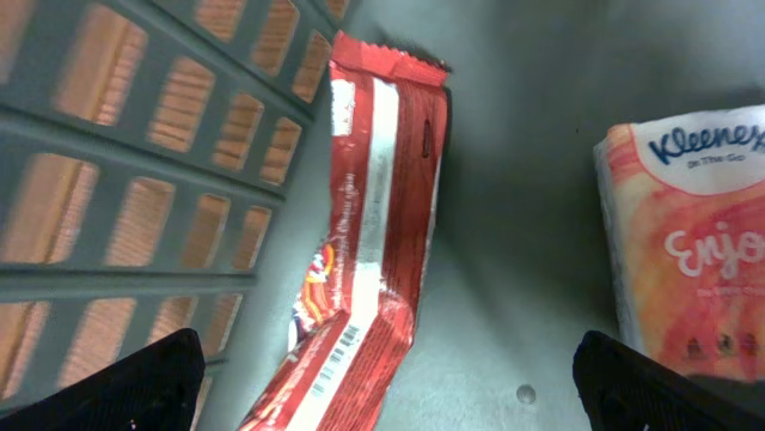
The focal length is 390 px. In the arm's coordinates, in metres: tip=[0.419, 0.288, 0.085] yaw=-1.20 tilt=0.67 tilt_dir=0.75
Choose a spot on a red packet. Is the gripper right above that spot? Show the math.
Red packet: at (360, 293)
Where the gripper would land: (425, 327)
Offset right in the image ≈ -0.017 m
Offset up in the image ≈ 0.013 m
Image right, in the arm's axes = (cos(yaw), sin(yaw)) = (cos(-1.20), sin(-1.20)) = (0.362, -0.932)
Image up, in the arm's axes = (-sin(yaw), cos(yaw)) = (0.932, 0.362)
Move = offset right × image right + offset up × image up = -0.017 × (0.362, -0.932) + 0.013 × (0.932, 0.362) = (0.006, 0.021) m
Goal = tip + move = (0.419, 0.288) + (0.006, 0.021) = (0.425, 0.309) m
Length of the move = √(0.006² + 0.021²) = 0.022 m
Lined up (within 0.02 m)? 0.022 ≥ 0.02, so no
